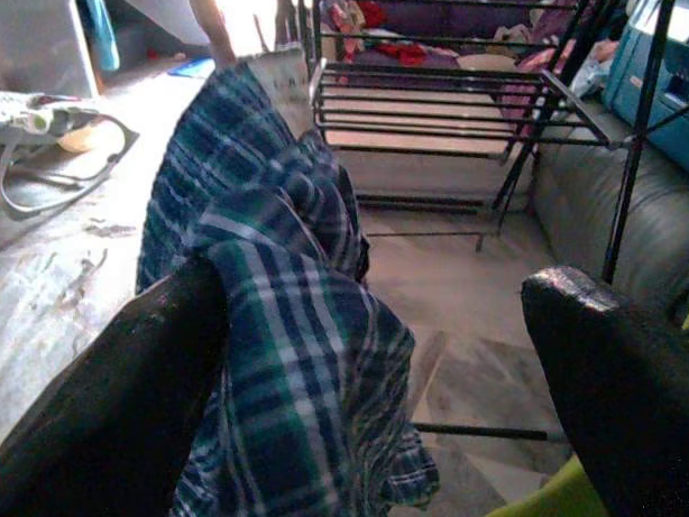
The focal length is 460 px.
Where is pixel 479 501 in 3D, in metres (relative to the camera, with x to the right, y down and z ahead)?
(0.230, 0.414, 0.773)

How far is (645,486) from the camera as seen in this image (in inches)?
2.59

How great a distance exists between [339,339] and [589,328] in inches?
1.88

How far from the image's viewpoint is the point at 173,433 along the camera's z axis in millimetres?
69

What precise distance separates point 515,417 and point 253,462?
907mm

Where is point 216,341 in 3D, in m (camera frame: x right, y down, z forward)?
(-0.023, 0.015, 0.082)

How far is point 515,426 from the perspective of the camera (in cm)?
86.7

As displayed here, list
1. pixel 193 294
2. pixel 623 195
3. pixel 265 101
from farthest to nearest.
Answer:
pixel 623 195
pixel 265 101
pixel 193 294

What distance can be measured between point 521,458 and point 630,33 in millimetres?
900

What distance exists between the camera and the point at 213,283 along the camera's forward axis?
84 millimetres

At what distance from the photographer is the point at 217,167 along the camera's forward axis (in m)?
0.124

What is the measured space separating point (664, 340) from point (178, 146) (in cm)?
12.3

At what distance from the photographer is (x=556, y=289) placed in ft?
0.281

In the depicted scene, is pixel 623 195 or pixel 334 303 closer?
pixel 334 303

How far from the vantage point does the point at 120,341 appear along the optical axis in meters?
0.064

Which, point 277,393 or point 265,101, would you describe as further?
point 265,101

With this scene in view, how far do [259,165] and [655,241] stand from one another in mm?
807

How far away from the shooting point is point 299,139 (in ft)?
0.451

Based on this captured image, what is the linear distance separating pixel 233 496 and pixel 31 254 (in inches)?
53.48

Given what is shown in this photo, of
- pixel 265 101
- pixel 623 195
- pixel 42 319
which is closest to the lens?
pixel 265 101

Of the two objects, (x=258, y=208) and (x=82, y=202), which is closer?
(x=258, y=208)

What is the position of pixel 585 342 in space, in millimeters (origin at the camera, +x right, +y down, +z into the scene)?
(41, 14, 76)

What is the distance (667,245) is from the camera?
0.712 m
